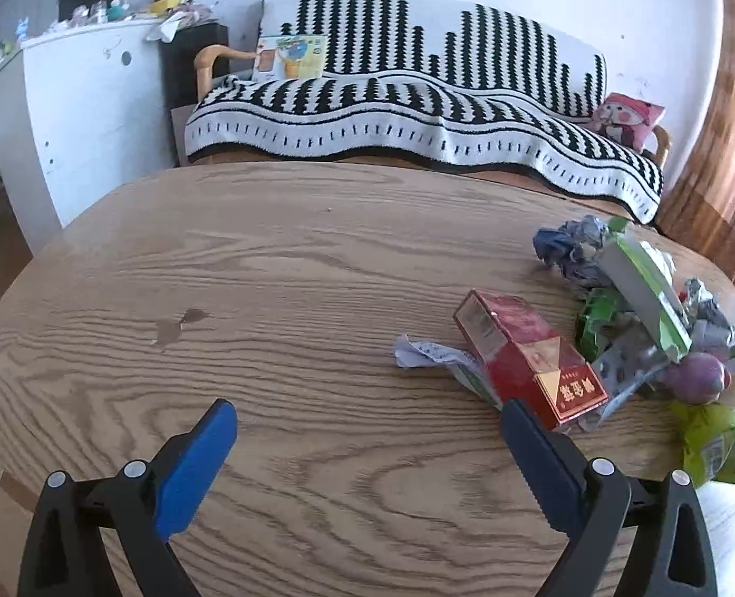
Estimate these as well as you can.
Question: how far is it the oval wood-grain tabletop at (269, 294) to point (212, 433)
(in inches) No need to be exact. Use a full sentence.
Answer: The vector from the oval wood-grain tabletop at (269, 294) to point (212, 433) has a length of 6 inches.

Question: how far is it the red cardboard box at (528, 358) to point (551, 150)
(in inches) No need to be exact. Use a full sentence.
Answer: The vector from the red cardboard box at (528, 358) to point (551, 150) has a length of 36 inches.

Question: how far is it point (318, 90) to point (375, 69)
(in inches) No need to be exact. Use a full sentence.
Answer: The vector from point (318, 90) to point (375, 69) has a length of 19 inches.

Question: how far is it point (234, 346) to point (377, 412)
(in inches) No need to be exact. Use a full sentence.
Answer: The vector from point (234, 346) to point (377, 412) has a length of 4 inches.

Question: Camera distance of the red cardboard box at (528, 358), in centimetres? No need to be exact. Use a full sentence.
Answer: The red cardboard box at (528, 358) lies at roughly 14 centimetres from the camera.

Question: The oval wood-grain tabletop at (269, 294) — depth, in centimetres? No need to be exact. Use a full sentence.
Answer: The z-distance from the camera to the oval wood-grain tabletop at (269, 294) is 22 centimetres.

